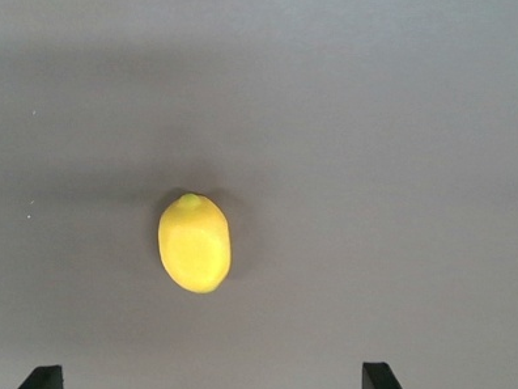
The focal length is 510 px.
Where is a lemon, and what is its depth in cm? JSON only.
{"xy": [195, 245], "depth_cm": 41.7}
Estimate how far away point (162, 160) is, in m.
0.448
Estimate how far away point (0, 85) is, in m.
0.426
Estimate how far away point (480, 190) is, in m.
0.458
